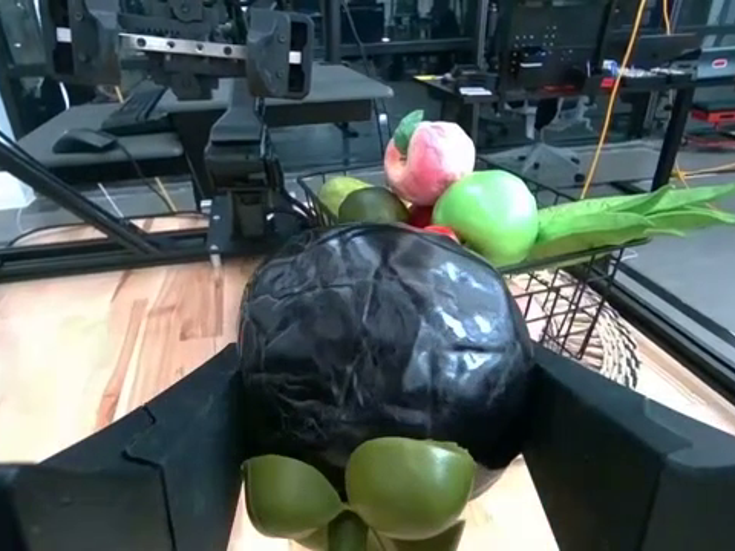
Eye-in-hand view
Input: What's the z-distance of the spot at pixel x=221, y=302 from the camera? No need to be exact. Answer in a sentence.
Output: The camera is separated from the spot at pixel x=221, y=302 by 55 centimetres.
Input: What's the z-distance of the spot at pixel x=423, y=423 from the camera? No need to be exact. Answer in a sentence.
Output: The camera is separated from the spot at pixel x=423, y=423 by 8 centimetres.
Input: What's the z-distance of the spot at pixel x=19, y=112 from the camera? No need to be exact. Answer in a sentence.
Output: The camera is separated from the spot at pixel x=19, y=112 by 322 centimetres.
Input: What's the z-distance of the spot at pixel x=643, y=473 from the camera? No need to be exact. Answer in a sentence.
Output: The camera is separated from the spot at pixel x=643, y=473 by 7 centimetres.
